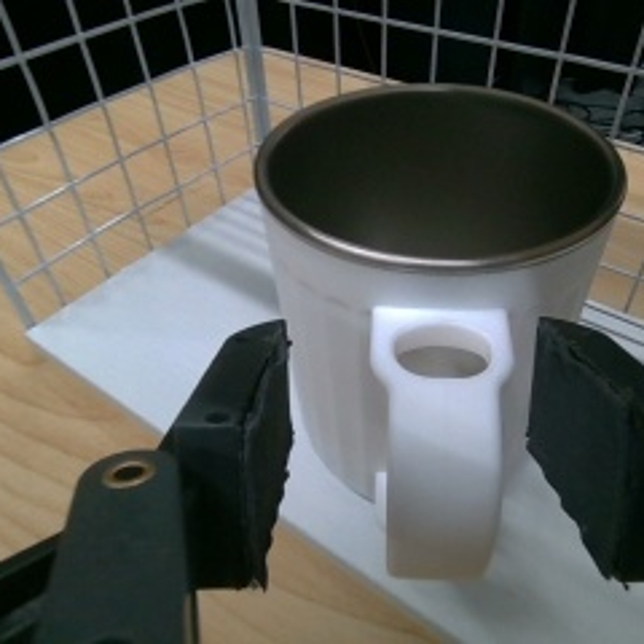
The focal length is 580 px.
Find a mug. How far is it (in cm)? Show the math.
Location: (441, 191)
Opposite edges: (331, 471), (472, 89)
Size in the image = √((472 - 331)² + (471 - 89)²) = 407 px
Physical size ≈ 12.5 cm
Distance = focal length · physical size / size in the image = 580 · 12.5 / 407 = 17.8 cm
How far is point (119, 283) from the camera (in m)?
0.27
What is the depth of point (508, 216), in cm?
17.1
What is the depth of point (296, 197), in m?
0.15
